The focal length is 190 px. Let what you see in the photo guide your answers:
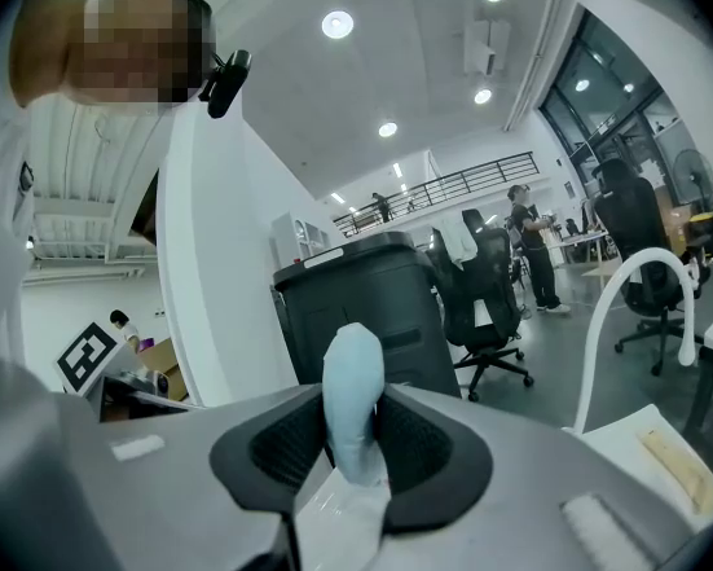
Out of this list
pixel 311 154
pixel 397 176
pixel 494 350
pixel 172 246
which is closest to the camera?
pixel 172 246

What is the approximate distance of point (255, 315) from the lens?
0.533 meters

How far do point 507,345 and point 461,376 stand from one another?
61.1 cm

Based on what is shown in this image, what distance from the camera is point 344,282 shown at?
60.7 centimetres

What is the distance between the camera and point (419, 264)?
62.2 centimetres

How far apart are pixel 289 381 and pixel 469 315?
3.371 feet

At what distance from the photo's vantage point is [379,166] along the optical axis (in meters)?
5.735

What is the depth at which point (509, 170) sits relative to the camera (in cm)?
433.1

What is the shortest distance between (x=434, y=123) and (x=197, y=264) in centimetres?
660.9

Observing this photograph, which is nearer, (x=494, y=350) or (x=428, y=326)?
(x=428, y=326)

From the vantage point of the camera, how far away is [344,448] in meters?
0.085

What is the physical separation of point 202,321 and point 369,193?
21.767 feet

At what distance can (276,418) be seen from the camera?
6.4cm

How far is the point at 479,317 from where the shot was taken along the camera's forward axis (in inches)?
40.44

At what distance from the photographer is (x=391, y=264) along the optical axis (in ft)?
1.926

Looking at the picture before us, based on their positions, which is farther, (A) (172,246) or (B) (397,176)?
(B) (397,176)

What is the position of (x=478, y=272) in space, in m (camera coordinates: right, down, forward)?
(0.682, -0.073, 1.000)

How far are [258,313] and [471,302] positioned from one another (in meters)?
1.091

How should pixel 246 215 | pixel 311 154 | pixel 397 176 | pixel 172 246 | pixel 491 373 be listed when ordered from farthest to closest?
pixel 397 176, pixel 311 154, pixel 491 373, pixel 246 215, pixel 172 246

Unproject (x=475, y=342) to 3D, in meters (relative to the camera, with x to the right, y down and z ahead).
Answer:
(0.722, 0.343, 1.059)

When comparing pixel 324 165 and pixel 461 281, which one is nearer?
pixel 461 281

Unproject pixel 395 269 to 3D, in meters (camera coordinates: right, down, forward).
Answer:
(0.118, -0.047, 0.586)

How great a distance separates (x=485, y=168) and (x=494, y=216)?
143.7cm
